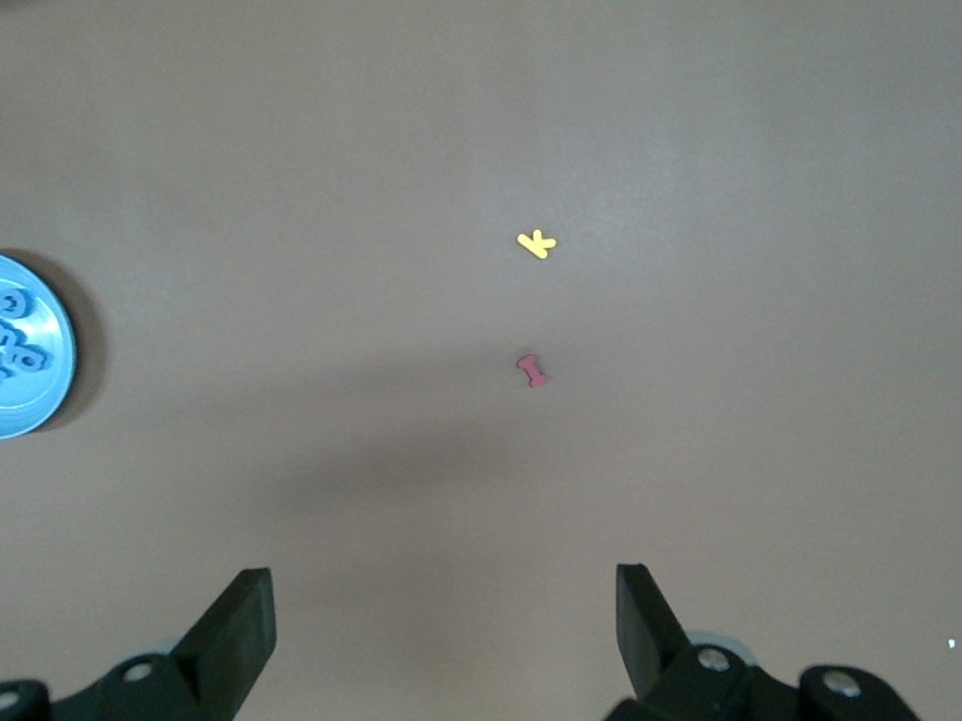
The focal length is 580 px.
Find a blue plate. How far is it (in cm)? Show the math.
Pixel: (38, 352)
Edges: (37, 277), (37, 427)
Apparent size = 427 - 277 = 150 px
Actual size ≈ 15.6 cm
Depth = focal length × actual size / apparent size = 580 × 15.6 / 150 = 60.3 cm
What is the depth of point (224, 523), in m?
0.633
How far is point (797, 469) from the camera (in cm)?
58.9
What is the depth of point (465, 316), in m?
0.586
